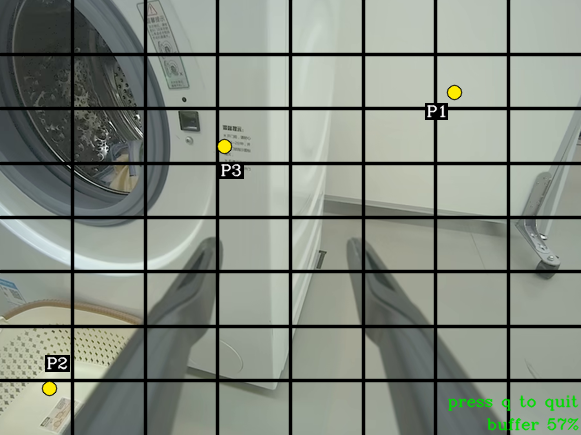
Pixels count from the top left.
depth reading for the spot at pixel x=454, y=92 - 84.2 cm.
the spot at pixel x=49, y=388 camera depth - 53.1 cm.
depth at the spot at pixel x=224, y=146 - 31.3 cm.
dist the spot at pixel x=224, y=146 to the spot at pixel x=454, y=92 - 76.4 cm.
